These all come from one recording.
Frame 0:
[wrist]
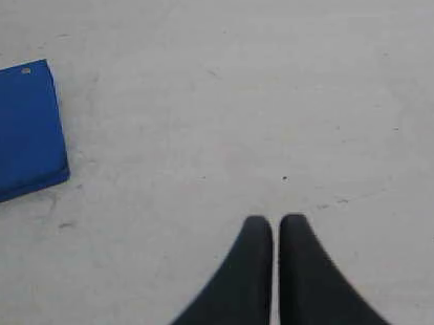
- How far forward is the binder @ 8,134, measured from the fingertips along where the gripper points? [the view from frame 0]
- 10.9 inches in the pointing direction.
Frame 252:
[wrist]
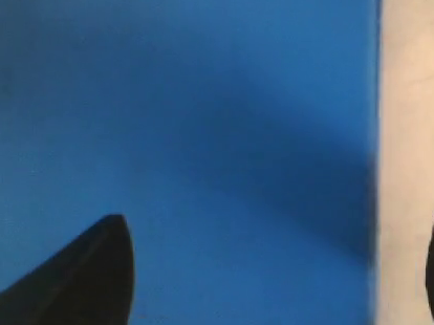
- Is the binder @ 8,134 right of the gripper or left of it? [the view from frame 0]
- The answer is left.
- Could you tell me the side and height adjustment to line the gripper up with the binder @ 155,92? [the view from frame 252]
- Just 1.6 inches left and 0.7 inches up.
